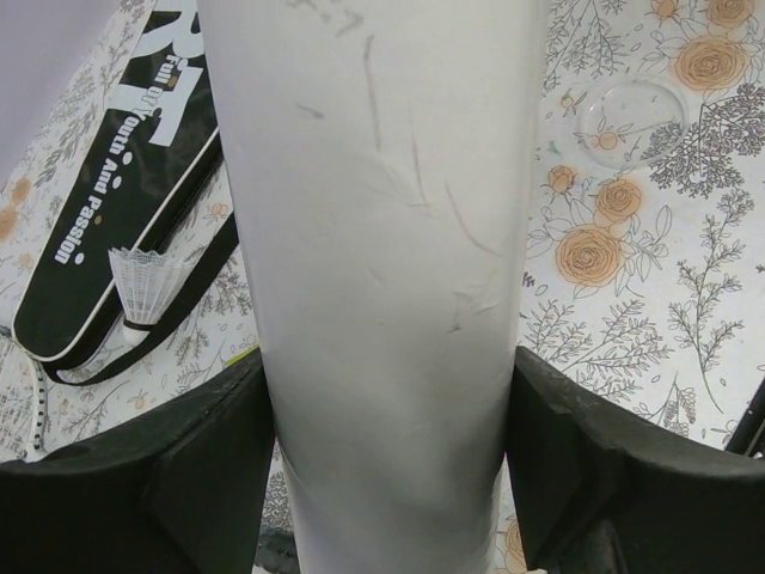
Measured along the approach axis, the fingertips are short of the thin black strap at column 221, row 248 by 22.0 cm.
Distance from the claw tips to the bag at column 154, row 156 is estimated at 41.4 cm.
Moving straight along its axis, the tool tip reaches the level of the shuttlecock at column 151, row 274 after 19.6 cm.
The tube at column 375, row 98 has a depth from the camera of 7.4 cm.
